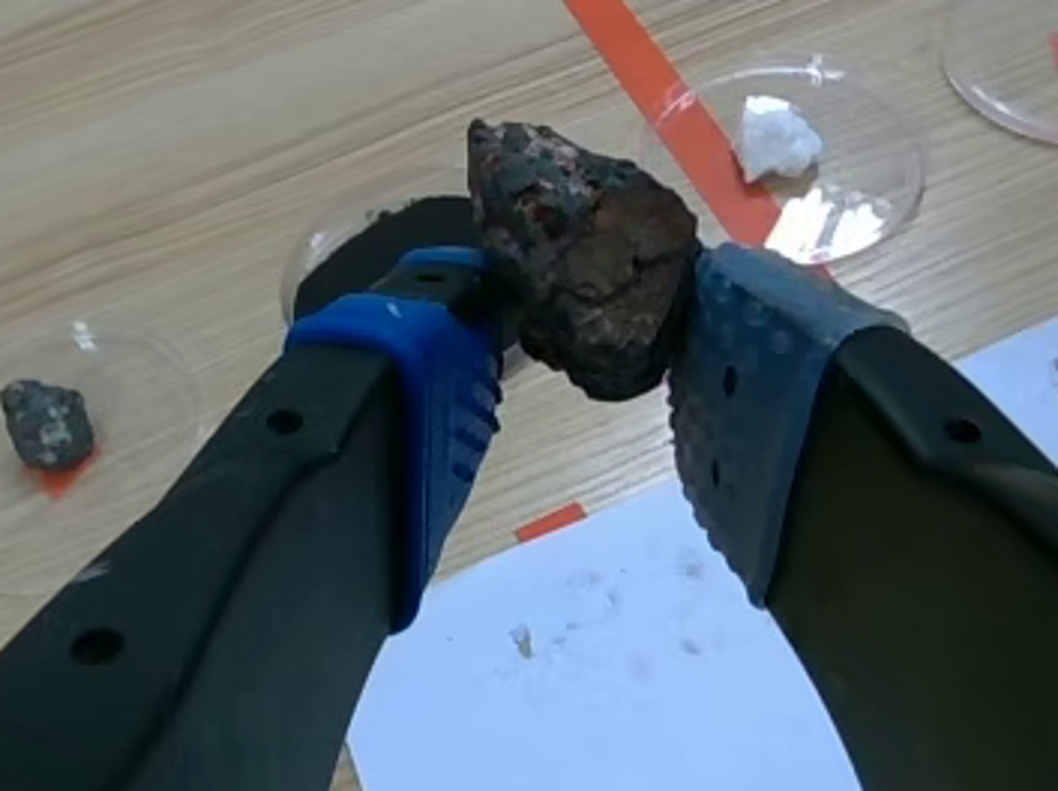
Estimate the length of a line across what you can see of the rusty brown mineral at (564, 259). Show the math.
Physical span ≈ 2.6 cm
Endpoints: (527, 351), (606, 157)
Apparent span = sqrt((606 - 527)^2 + (351 - 157)^2) = 209 px
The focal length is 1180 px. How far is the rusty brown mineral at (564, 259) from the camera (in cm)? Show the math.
Distance = focal length * physical span / apparent span = 1180 * 2.6 / 209 = 14.7 cm
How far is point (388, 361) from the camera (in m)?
0.11
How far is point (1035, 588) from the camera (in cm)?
8.5
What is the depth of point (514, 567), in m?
0.32
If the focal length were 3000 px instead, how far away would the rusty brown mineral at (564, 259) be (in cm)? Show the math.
Distance = focal length * physical span / apparent span = 3000 * 2.6 / 209 = 37.3 cm
